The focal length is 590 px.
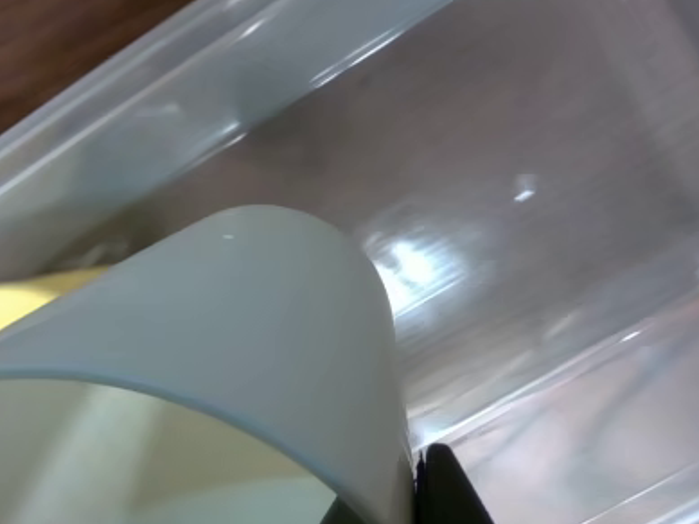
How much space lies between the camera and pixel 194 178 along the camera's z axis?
24.9 centimetres

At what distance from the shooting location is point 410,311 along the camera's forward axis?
0.828 feet

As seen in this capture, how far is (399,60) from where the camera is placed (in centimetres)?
23.5

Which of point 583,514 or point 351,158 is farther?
point 583,514

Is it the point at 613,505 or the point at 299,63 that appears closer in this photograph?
the point at 299,63

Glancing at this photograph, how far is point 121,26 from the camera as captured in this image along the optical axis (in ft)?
0.787

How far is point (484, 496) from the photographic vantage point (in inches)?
10.46

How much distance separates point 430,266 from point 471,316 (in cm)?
2.9

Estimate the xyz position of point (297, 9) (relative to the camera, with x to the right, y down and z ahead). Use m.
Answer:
(-0.020, -0.100, 0.234)

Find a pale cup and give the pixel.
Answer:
(234, 323)

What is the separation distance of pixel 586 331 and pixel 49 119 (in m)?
0.243

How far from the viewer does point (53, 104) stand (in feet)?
0.810

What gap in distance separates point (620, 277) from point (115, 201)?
0.217 metres

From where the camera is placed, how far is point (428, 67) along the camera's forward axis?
0.770 ft

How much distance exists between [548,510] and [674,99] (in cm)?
19.2

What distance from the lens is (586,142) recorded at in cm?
23.5

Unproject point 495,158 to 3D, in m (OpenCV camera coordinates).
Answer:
(0.061, -0.043, 0.239)
